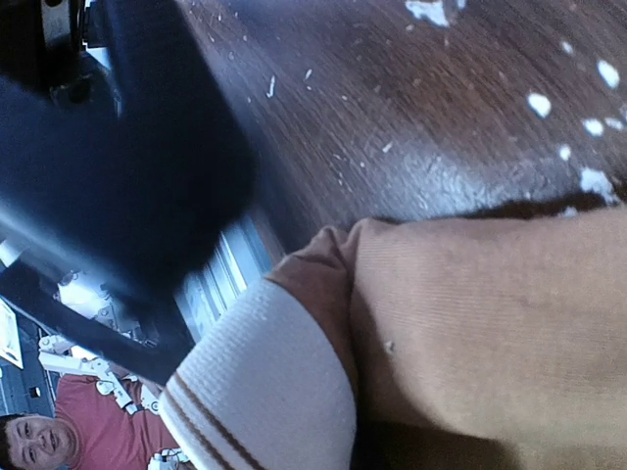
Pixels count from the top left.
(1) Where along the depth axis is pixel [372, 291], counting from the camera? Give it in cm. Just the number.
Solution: 7.1
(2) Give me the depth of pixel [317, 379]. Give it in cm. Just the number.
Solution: 6.2
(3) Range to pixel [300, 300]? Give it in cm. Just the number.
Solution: 6.9
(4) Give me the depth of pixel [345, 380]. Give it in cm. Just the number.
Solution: 6.6
